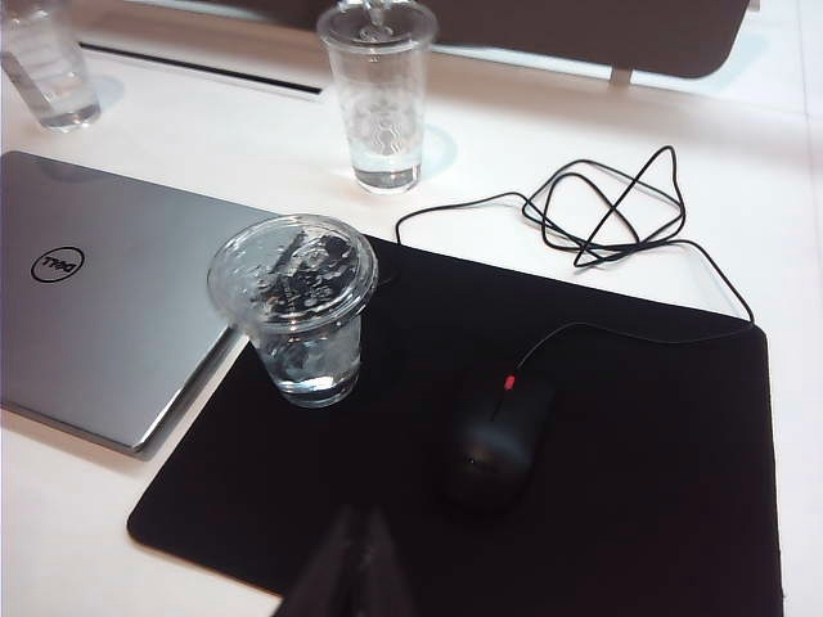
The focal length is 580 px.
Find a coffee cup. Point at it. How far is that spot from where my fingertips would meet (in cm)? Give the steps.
Where the fingertips would meet: at (364, 534), depth ≈ 9.6 cm
Coffee cup: at (298, 315), depth ≈ 31.7 cm
Ahead = object depth - fingertip depth = 31.7 - 9.6 = 22.1 cm
Right of the fingertips ≈ -5.6 cm
Down from the fingertips ≈ -3.2 cm
Straight-line distance = √(ahead² + right² + down²) = √(22.1² + (-5.6)² + (-3.2)²) = 23.0 cm
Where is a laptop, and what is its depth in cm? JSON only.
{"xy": [104, 296], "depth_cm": 45.0}
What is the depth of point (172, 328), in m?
0.43
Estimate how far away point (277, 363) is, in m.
0.35
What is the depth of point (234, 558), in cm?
33.5
